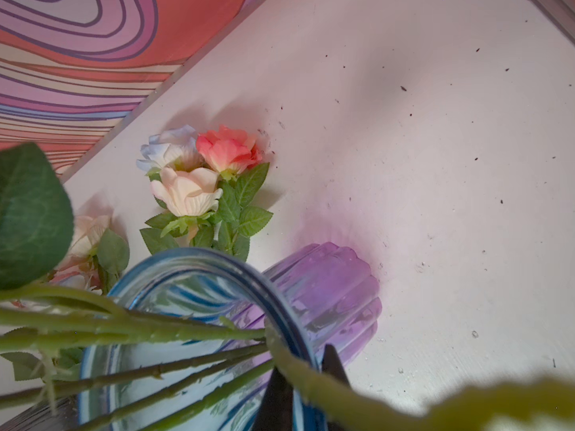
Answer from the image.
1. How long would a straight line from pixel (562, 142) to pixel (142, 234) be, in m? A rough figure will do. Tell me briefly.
Straight-line distance, pixel (562, 142) to pixel (142, 234): 0.46 m.
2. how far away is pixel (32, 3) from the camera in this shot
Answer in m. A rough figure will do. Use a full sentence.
The depth of pixel (32, 3) is 0.31 m.
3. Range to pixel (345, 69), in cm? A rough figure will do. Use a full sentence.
The range from the camera to pixel (345, 69) is 31 cm.
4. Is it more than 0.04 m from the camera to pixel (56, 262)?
yes
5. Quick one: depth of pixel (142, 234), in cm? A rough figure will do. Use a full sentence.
In camera coordinates, pixel (142, 234) has a depth of 35 cm.
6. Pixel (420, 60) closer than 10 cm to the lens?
no
